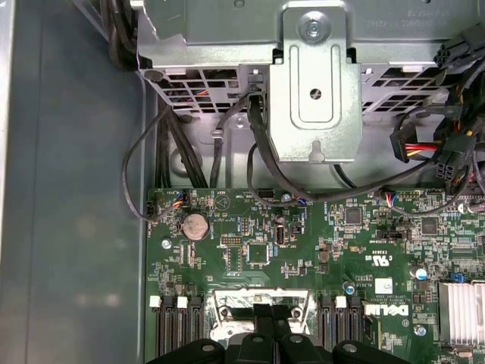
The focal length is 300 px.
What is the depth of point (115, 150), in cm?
19.4
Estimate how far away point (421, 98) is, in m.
0.21
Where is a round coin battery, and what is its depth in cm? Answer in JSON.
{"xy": [196, 226], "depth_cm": 23.1}
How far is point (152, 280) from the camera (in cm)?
23.7
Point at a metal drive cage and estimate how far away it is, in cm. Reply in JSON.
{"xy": [314, 91], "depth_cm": 15.9}
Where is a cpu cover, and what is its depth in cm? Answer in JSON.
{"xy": [226, 313], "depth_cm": 22.9}
